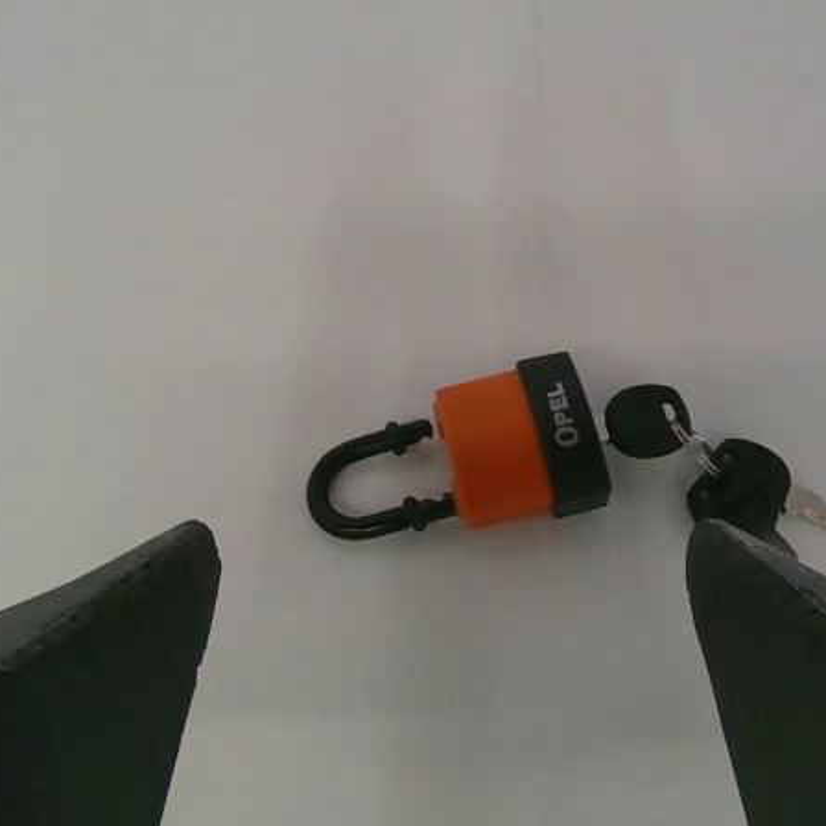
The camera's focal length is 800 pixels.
how far away is the lock from the camera in this shot
Answer in centimeters. Return JSON.
Answer: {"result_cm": 22.3}
Please work out how wide the key at (648, 413) is. Answer in centimeters. Return JSON.
Answer: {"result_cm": 2.5}
How far is the lock at (511, 415) located from the key at (648, 413)? Answer in centimeters. Return JSON.
Answer: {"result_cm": 4.1}
